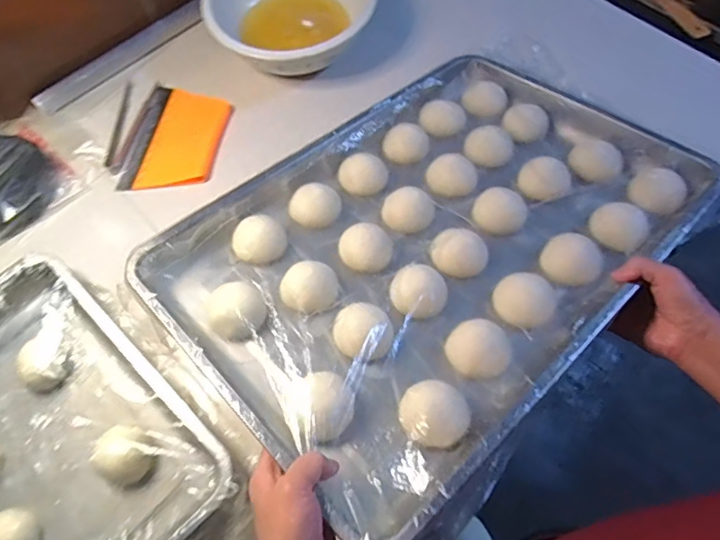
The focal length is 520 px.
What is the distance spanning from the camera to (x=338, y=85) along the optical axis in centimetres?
84.3

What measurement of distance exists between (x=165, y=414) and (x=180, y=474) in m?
0.07

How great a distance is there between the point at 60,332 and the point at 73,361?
39 mm

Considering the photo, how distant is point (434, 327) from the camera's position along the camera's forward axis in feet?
1.80

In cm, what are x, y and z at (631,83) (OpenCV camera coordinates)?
(49.8, -34.2, 97.1)

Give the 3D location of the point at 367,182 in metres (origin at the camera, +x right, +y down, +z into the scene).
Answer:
(0.009, -0.112, 0.668)

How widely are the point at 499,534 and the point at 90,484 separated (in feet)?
3.44

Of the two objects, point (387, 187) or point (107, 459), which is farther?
point (387, 187)

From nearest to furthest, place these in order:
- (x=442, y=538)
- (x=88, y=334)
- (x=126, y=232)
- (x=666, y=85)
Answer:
(x=442, y=538) < (x=88, y=334) < (x=126, y=232) < (x=666, y=85)

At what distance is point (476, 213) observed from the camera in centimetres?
62.8

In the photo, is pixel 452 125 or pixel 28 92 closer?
pixel 452 125

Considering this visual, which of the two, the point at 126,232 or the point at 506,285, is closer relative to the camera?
the point at 506,285

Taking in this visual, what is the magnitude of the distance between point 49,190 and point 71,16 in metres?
0.27

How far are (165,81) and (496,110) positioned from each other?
525 mm

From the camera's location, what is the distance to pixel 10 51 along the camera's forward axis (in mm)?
741

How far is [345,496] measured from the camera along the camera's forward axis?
1.384 feet

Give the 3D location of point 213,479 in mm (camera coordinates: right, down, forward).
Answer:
(-149, 213, 524)

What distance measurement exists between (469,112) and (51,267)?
23.46 inches

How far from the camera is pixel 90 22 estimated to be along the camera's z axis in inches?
31.20

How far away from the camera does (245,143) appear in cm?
77.1

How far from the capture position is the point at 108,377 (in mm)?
574

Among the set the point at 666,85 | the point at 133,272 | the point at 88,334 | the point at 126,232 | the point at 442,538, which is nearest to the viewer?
the point at 442,538

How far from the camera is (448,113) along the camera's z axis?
723mm
